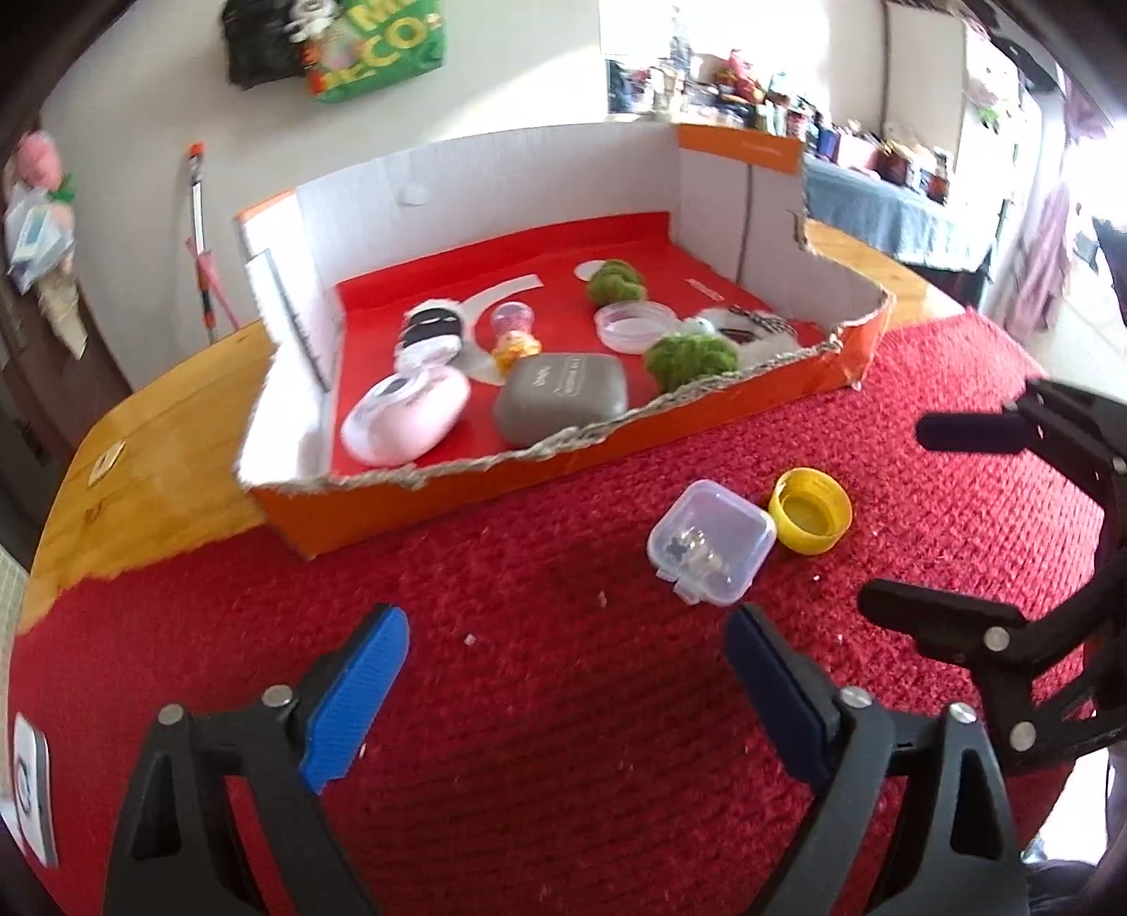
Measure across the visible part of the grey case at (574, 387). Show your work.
Physical size ≈ 5.3 cm
Edge pixels: (492, 413), (625, 372)
Size in the image = √((625 − 492)² + (413 − 372)²) = 139 px
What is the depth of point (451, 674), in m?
0.115
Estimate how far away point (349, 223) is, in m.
0.216
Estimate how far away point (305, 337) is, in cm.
18.8
